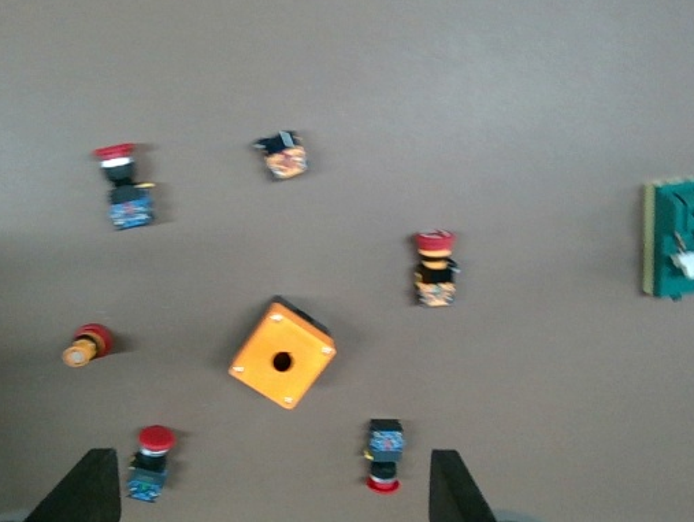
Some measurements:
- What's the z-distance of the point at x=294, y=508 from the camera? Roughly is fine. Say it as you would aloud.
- Sixty-one centimetres.
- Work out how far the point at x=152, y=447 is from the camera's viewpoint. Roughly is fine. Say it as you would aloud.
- Fifty-four centimetres.
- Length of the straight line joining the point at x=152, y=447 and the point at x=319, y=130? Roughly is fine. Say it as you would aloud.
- Thirty-seven centimetres.
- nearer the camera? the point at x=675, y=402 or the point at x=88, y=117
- The point at x=88, y=117.
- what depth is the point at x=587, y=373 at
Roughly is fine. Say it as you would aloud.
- Sixty-one centimetres.
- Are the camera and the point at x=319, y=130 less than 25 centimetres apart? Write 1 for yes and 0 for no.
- 0
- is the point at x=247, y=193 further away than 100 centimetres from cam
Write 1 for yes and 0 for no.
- 0
